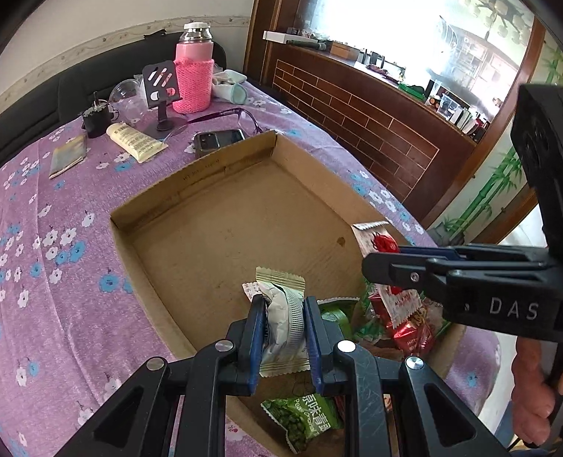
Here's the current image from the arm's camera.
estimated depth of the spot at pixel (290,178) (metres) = 0.264
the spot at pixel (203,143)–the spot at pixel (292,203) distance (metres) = 0.168
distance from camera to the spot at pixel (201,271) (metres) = 0.185
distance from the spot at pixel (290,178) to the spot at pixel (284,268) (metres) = 0.116
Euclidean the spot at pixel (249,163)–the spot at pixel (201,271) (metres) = 0.140
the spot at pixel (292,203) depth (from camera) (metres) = 0.243
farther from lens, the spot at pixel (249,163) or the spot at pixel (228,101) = spot at pixel (228,101)
